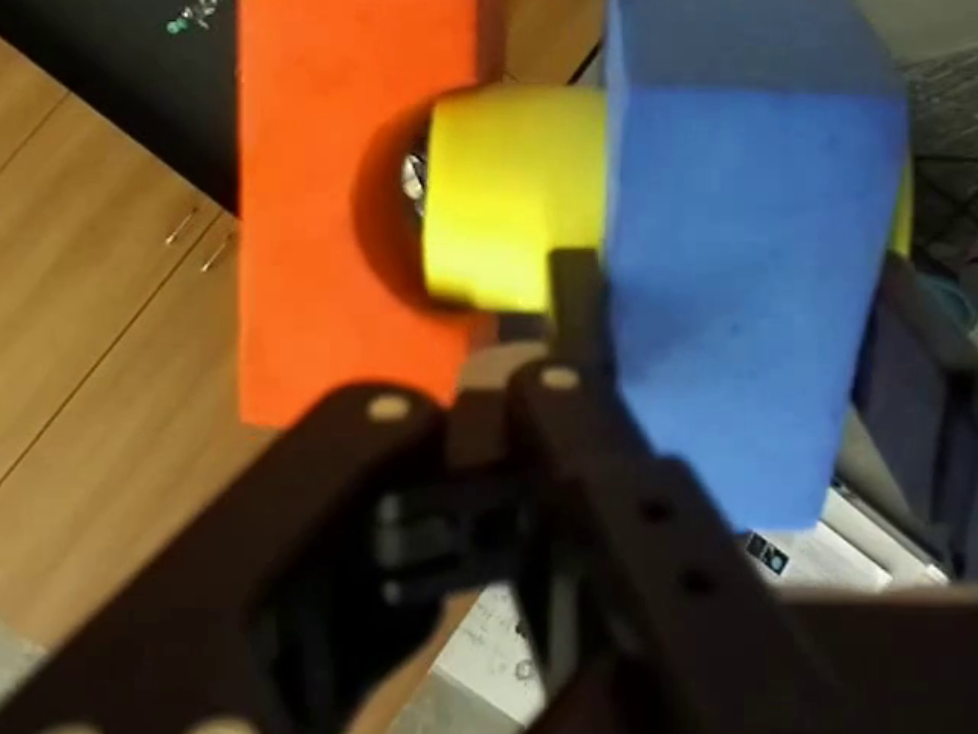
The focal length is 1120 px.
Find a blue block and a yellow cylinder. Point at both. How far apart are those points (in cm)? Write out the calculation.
Blue block: pixel (756, 222), depth ≈ 14.8 cm
Yellow cylinder: pixel (514, 194), depth ≈ 16.5 cm
Difference across the image ≈ 3.2 cm
Depth difference = 16.5 - 14.8 = 1.7 cm
Total distance = √(difference across the image² + depth difference²) = √(3.2² + 1.7²) = 3.6 cm
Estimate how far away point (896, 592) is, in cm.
9.5
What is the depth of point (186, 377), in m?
2.691
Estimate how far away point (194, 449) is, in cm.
268.7
